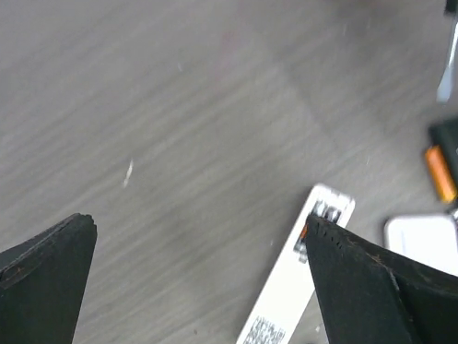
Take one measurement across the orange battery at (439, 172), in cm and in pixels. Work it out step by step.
Physical size ≈ 4.5 cm
Edge pixels: (429, 147), (451, 201)
Size in pixels = sqrt((451 - 429)^2 + (201 - 147)^2) = 58 px
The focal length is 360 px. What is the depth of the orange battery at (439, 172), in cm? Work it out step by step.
Depth = focal length * physical size / size in pixels = 360 * 4.5 / 58 = 27.9 cm
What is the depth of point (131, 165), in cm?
34.1
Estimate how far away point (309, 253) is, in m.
0.146
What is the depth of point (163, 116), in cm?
34.1
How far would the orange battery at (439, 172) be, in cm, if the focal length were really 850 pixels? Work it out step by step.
Depth = focal length * physical size / size in pixels = 850 * 4.5 / 58 = 65.9 cm
